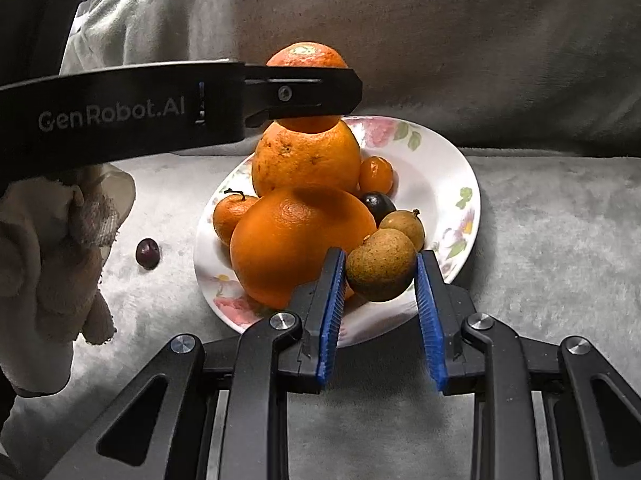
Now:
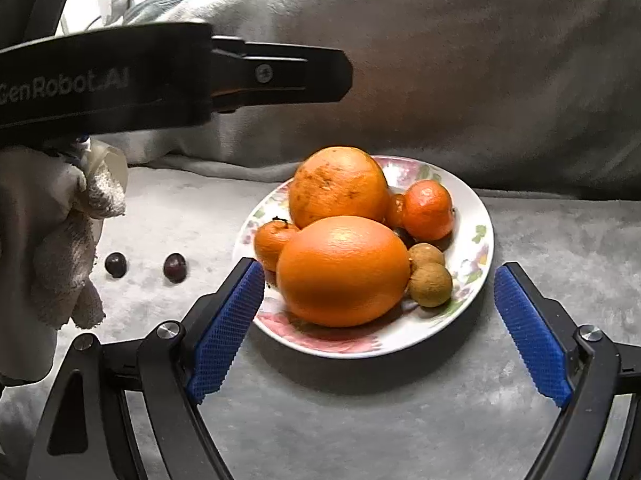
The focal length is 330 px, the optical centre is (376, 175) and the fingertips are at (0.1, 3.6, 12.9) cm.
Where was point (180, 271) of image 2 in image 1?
[152, 257]
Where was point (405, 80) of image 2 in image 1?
[373, 30]
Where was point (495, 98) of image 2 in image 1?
[475, 44]
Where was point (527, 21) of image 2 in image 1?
out of view
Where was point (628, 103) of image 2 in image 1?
[630, 45]
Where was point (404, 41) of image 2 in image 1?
out of view
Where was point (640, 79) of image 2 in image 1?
out of view
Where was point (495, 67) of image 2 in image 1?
[472, 8]
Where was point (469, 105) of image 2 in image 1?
[448, 54]
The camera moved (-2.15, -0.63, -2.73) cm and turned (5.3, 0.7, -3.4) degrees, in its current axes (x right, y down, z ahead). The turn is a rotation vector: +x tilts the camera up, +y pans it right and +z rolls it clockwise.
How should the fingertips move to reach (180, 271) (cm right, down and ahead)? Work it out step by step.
Match in image 1: (152, 257)
Lens distortion: too large to triangulate
Estimated depth ≈ 22.6 cm
Right of the camera ≈ -16.1 cm
Down from the camera ≈ 7.9 cm
From the fingertips = (right, down, depth) - fingertips = (-16.1, 7.9, 22.6) - (0.1, 3.6, 12.9) = (-16.2, 4.3, 9.7) cm
If I closed now, would that point be between the fingertips? no
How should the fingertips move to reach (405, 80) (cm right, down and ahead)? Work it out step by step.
Match in image 1: (373, 30)
Lens distortion: small
With the camera's turn undone = (373, 30) rotated by (-5.3, -0.7, 3.4) degrees = (377, 65)
Shift in x = 377 - 405 = -28 px
Pixels from centre = 377 - 376 = 1 px
Depth = (focal length · move right - pixels from centre · move ahead) / shift = (330 · (-2.15) - 1 · (-2.73)) / (-28) = (-709.5 - (-2.73)) / (-28) = -706.77 / (-28) = 25.2 cm
Right of the camera ≈ 2.3 cm
Down from the camera ≈ -7.5 cm
From the fingertips = (right, down, depth) - fingertips = (2.3, -7.5, 25.2) - (0.1, 3.6, 12.9) = (2.2, -11.1, 12.3) cm
If I closed now, would that point be between the fingertips? no
